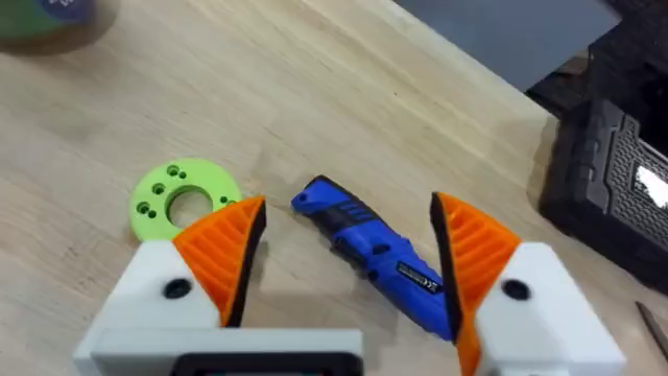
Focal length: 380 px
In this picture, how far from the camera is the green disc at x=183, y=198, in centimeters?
33.6cm

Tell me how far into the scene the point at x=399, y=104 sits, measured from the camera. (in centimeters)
44.4cm

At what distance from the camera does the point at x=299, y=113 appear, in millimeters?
400mm

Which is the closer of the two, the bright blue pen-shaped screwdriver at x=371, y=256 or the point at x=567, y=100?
the bright blue pen-shaped screwdriver at x=371, y=256

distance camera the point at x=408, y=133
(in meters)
0.437m

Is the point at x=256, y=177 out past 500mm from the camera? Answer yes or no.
no

